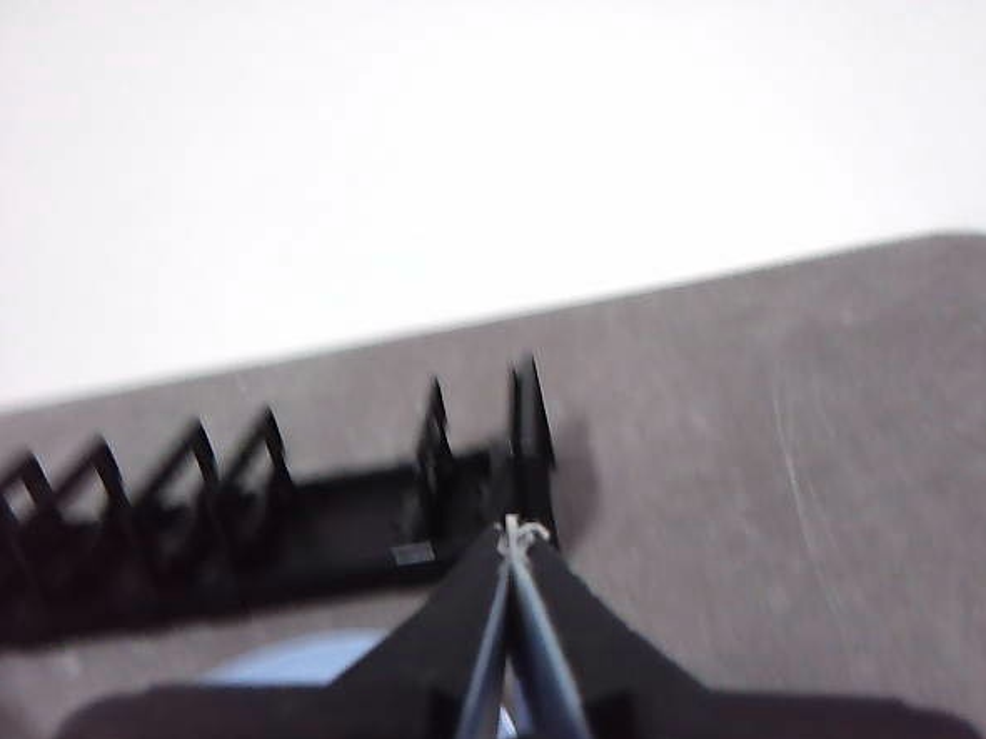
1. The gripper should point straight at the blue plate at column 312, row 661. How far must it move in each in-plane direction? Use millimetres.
100 to the left, 182 down
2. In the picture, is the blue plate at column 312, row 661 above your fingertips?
no
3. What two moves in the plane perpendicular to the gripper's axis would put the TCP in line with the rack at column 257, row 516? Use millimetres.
164 to the left, 169 down
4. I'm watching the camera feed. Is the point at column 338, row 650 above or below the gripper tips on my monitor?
below
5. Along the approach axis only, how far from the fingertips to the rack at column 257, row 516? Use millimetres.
301
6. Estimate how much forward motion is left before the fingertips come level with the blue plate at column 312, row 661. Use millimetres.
183
